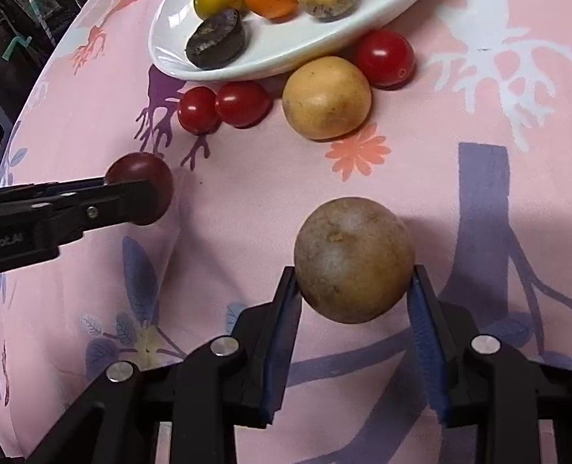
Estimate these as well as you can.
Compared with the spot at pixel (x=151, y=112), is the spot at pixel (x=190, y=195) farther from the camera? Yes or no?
No
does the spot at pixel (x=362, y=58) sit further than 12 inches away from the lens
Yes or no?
No
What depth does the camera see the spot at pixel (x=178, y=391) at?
2.8 inches
